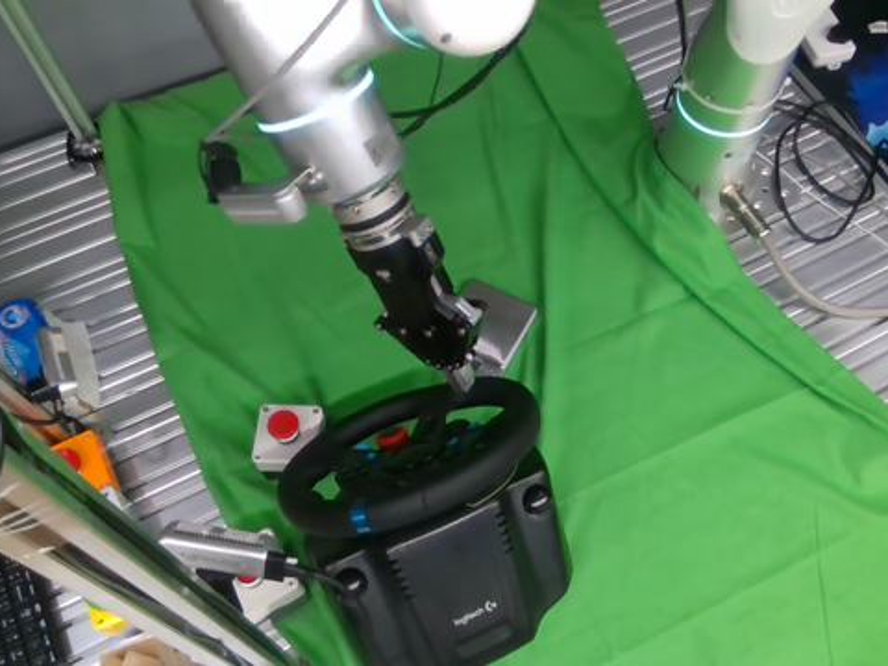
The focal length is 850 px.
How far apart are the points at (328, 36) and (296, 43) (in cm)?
2.4
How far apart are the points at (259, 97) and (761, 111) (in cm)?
65.2
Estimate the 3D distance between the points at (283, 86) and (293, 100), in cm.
1.3
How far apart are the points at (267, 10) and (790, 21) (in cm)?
57.5
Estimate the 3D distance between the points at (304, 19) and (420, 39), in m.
0.091
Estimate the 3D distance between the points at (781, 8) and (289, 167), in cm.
54.8
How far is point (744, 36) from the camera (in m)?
0.931
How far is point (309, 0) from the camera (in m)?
0.610
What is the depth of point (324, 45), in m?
0.633
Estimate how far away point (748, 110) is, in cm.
103.7
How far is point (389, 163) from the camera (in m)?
0.696
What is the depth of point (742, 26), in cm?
91.8
